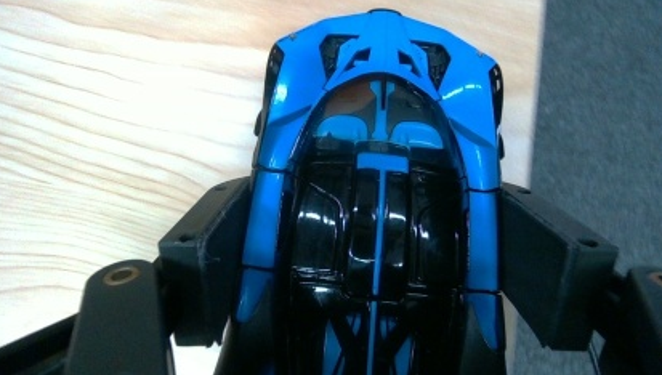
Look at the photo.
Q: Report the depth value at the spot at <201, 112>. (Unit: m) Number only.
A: 0.131
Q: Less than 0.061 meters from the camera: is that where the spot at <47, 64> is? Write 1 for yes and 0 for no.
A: 0
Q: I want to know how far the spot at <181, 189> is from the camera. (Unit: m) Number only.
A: 0.123
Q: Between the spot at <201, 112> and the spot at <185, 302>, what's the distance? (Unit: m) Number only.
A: 0.086
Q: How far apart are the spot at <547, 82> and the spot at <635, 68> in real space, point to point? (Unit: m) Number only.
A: 0.210
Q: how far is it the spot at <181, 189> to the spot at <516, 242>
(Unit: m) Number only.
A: 0.105
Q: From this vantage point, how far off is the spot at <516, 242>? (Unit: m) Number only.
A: 0.076
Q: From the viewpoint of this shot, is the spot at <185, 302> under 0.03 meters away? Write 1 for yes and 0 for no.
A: 0
